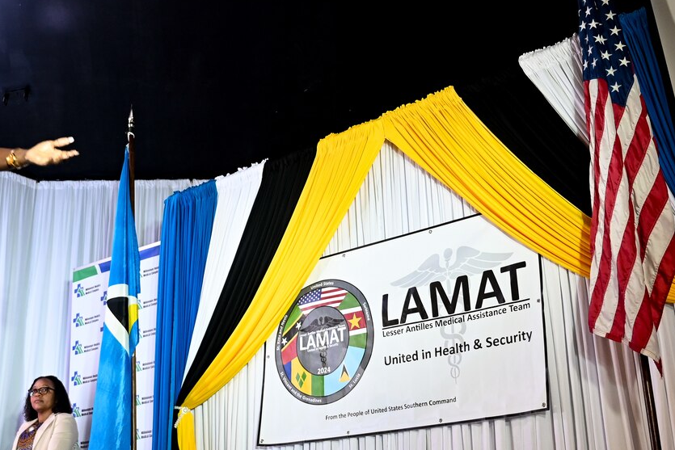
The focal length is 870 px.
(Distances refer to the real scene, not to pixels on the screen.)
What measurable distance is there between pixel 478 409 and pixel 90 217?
3369 millimetres

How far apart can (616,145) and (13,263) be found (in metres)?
4.09

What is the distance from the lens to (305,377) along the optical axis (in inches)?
181

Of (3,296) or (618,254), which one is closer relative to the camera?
(618,254)

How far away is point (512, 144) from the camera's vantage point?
13.5 ft

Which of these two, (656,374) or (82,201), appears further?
(82,201)

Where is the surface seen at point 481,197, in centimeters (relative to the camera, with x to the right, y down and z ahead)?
(66, -13, 415)

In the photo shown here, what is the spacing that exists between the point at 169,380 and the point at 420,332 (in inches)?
72.1

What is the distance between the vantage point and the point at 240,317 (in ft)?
16.2

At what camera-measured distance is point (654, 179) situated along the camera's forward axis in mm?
3492

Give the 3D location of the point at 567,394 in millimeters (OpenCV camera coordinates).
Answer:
(929, 698, 3693)

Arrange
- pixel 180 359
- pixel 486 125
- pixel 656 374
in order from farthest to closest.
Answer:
pixel 180 359 > pixel 486 125 > pixel 656 374

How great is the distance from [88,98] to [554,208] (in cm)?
324

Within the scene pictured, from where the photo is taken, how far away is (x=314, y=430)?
14.6 ft

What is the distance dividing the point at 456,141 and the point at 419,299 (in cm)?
79

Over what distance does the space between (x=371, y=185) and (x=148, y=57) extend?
174 cm

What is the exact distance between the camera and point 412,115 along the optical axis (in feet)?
14.9

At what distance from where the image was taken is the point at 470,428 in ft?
12.9

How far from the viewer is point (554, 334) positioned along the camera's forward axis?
3.79m

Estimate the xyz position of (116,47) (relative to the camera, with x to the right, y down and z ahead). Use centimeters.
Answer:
(-138, -111, 528)

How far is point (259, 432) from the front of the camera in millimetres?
4670

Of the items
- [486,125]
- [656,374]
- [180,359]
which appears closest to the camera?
[656,374]

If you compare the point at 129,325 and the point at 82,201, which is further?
the point at 82,201
